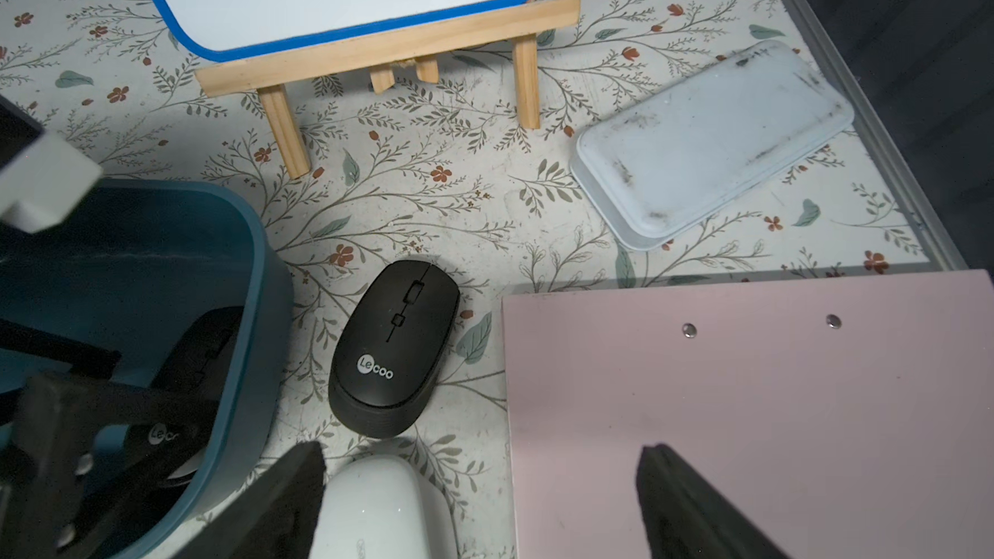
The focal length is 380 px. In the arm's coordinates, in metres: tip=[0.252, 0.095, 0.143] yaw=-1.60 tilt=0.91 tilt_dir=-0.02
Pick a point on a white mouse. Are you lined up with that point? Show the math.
White mouse: pixel (384, 546)
Going straight down, the gripper lands at: (488, 453)
Error right in the picture ~ -0.048 m
Error up in the picture ~ -0.036 m
Picture right, in the arm's axes = (cos(yaw), sin(yaw)) = (cos(-1.60), sin(-1.60)) = (-0.029, -1.000)
Picture up, in the arm's axes = (-sin(yaw), cos(yaw)) = (1.000, -0.029)
Move = error right * picture right + error up * picture up = -0.048 * (-0.029, -1.000) + (-0.036) * (1.000, -0.029) = (-0.035, 0.049) m
Target = tip + move = (0.252, 0.095) + (-0.035, 0.049) = (0.217, 0.144) m
Distance to move = sqrt((-0.035)**2 + 0.049**2) = 0.060 m
Lined up (within 0.02 m)? 0.060 >= 0.02, so no
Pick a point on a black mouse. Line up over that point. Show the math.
Black mouse: pixel (391, 345)
Going straight down, the gripper lands at: (488, 453)
Error right in the picture ~ -0.054 m
Error up in the picture ~ 0.049 m
Picture right, in the arm's axes = (cos(yaw), sin(yaw)) = (cos(-1.60), sin(-1.60)) = (-0.029, -1.000)
Picture up, in the arm's axes = (-sin(yaw), cos(yaw)) = (1.000, -0.029)
Move = error right * picture right + error up * picture up = -0.054 * (-0.029, -1.000) + 0.049 * (1.000, -0.029) = (0.051, 0.053) m
Target = tip + move = (0.252, 0.095) + (0.051, 0.053) = (0.303, 0.148) m
Distance to move = sqrt(0.051**2 + 0.053**2) = 0.074 m
Lined up to begin with (within 0.02 m)? 0.074 >= 0.02, so no
